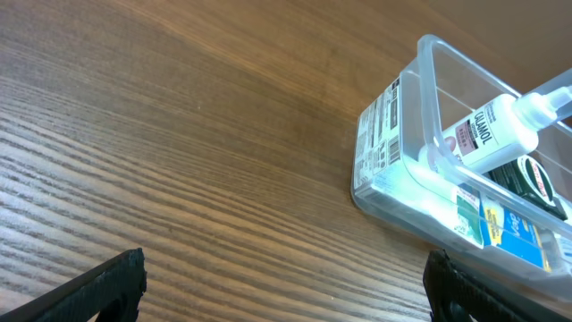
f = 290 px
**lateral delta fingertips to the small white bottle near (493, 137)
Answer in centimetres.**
right 17 cm

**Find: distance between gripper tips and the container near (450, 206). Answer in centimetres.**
approximately 20 cm

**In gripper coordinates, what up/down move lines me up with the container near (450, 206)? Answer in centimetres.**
down 7 cm

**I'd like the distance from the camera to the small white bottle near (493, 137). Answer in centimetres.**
approximately 23 cm

